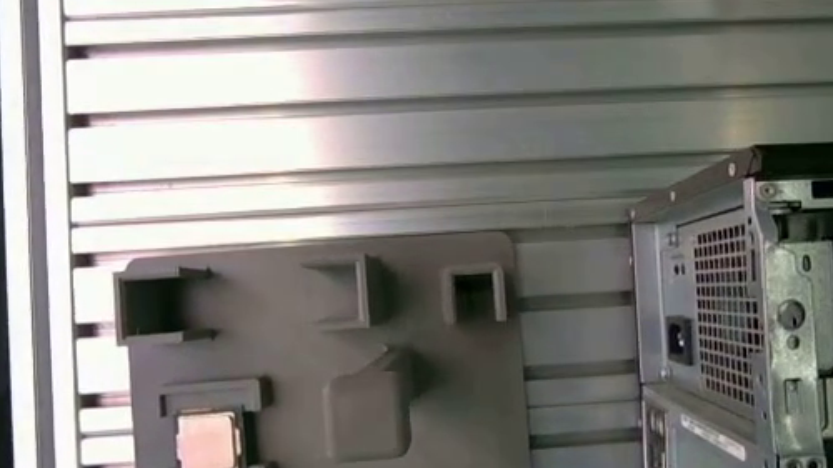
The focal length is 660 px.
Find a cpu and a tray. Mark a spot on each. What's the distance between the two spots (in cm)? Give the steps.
Cpu: at (207, 443), depth ≈ 35.1 cm
Tray: at (465, 412), depth ≈ 37.3 cm
Difference in the image plane ≈ 13.8 cm
Depth difference = 37.3 - 35.1 = 2.2 cm
Total distance = √(difference in the image plane² + depth difference²) = √(13.8² + 2.2²) = 14.0 cm
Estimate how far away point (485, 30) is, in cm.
38.8
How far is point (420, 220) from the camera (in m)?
0.38
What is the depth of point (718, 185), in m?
0.25
